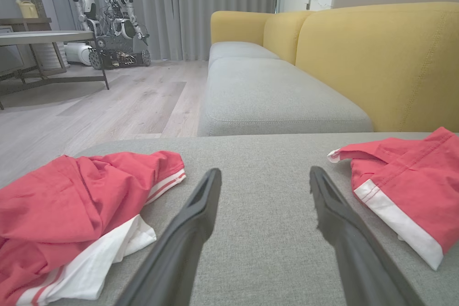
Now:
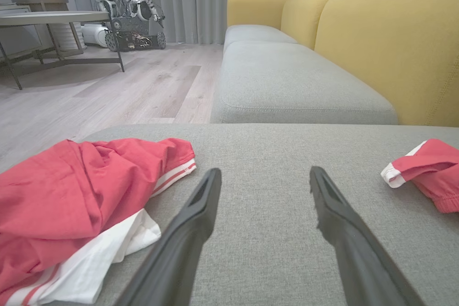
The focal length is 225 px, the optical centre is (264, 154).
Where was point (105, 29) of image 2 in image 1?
[89, 48]
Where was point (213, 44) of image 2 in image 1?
[198, 60]
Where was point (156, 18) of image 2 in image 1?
[141, 36]
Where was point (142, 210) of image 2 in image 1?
[137, 215]
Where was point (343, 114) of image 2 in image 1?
[322, 124]
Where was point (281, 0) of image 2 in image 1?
[262, 18]
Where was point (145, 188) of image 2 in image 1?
[140, 195]
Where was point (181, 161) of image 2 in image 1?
[171, 171]
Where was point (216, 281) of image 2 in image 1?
[207, 274]
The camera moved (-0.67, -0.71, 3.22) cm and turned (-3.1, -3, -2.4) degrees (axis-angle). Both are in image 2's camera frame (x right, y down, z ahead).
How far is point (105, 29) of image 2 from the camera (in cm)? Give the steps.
In image 1: (89, 48)
Lens distortion: too large to triangulate
Depth by eye ~ 259.2 cm
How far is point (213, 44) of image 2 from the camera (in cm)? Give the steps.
In image 1: (198, 60)
Lens distortion: small
Without the rotation = (198, 60) rotated by (3.1, 3, 2.4) degrees = (213, 44)
Disparity in x = 213 - 213 = 0 px, too small to triangulate
Depth by eye ~ 341.3 cm
